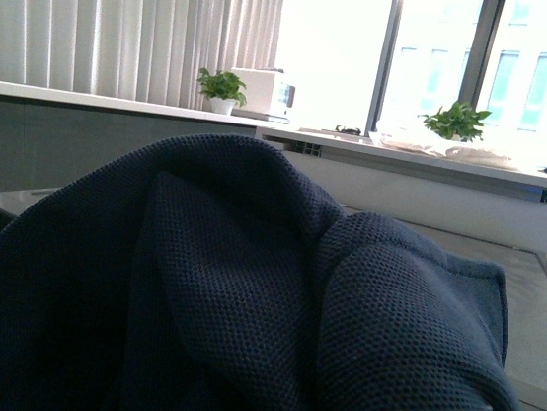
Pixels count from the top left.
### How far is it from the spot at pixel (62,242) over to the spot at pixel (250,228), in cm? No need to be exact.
4

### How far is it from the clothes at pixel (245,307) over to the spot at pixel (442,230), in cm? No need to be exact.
73

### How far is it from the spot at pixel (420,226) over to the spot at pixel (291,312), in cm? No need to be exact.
72

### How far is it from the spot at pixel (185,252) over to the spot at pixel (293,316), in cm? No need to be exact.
2

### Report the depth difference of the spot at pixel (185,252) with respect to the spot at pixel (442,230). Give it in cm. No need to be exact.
-66

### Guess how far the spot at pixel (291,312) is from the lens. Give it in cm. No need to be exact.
6

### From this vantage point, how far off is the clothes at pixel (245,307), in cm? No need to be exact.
6

